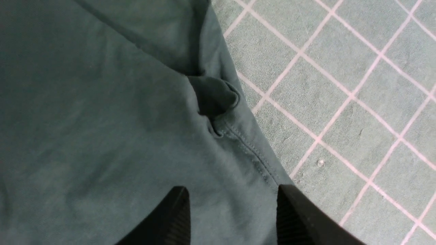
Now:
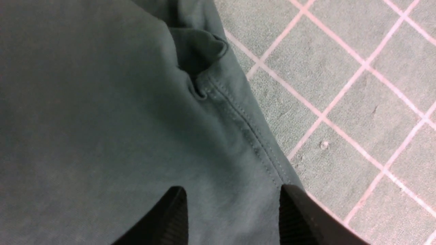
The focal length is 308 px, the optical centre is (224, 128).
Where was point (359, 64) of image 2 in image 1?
[347, 96]
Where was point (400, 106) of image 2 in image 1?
[380, 128]
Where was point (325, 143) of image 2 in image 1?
[321, 161]
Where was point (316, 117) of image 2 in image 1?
[313, 140]
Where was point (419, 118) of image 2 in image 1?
[396, 138]
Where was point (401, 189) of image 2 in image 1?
[383, 196]
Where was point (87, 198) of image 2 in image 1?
[127, 216]
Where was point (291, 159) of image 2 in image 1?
[293, 176]
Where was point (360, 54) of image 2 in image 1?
[347, 88]
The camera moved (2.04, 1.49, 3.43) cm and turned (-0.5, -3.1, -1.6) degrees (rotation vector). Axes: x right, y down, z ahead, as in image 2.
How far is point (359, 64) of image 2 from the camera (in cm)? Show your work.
Same point in image 1: (347, 96)
Lens distortion: small
Without the rotation = (347, 96) rotated by (0.5, 3.1, 1.6) degrees = (368, 96)
Shift in y = 96 - 64 = 32 px
Pixels from centre = 96 - 128 = -32 px
Depth = (focal length × move down - pixels from centre × move ahead) / shift = (308 × 1.49 - (-32) × 3.43) / 32 = (458.92 - (-109.76)) / 32 = 568.68 / 32 = 17.8 cm
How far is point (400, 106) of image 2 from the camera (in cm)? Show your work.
Same point in image 1: (380, 128)
Lens distortion: small
Without the rotation = (380, 128) rotated by (0.5, 3.1, 1.6) degrees = (402, 130)
Shift in y = 130 - 106 = 24 px
Pixels from centre = 130 - 128 = 2 px
Depth = (focal length × move down - pixels from centre × move ahead) / shift = (308 × 1.49 - 2 × 3.43) / 24 = (458.92 - 6.86) / 24 = 452.06 / 24 = 18.8 cm
